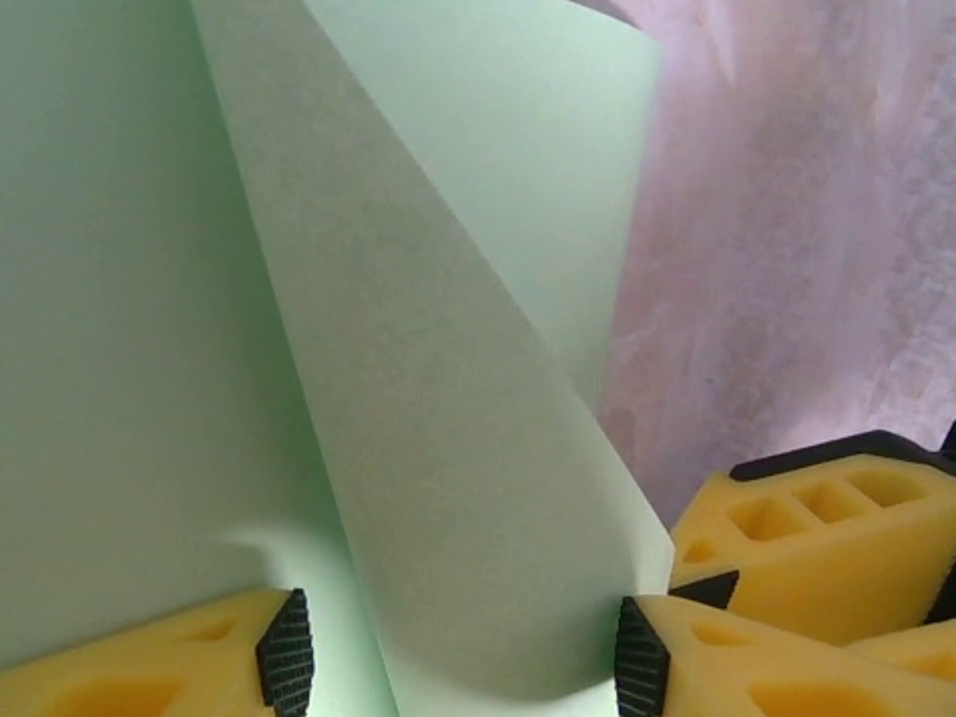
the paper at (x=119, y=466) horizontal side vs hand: Left.
